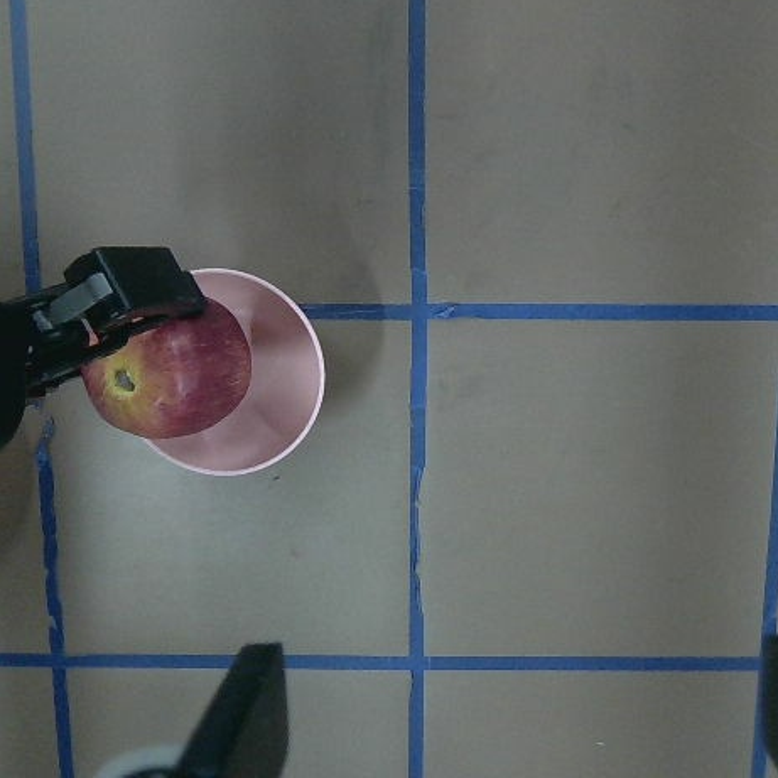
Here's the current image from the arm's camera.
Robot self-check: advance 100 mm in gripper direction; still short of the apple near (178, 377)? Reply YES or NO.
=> YES
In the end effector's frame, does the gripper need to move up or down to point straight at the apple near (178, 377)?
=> up
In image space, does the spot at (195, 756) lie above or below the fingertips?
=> below
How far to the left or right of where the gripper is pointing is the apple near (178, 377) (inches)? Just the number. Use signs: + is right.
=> -6.1
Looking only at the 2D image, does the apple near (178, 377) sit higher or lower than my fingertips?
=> higher
